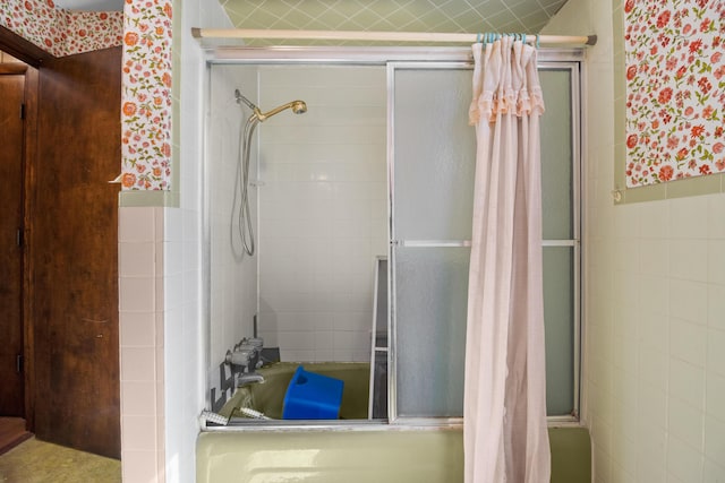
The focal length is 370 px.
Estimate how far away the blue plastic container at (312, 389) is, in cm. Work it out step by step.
Endpoints: (285, 393), (343, 393)
True span ≈ 27.8 cm
Apparent span = 343 - 285 = 58 px
Depth = focal length · true span / apparent span = 370 · 27.8 / 58 = 177.3 cm
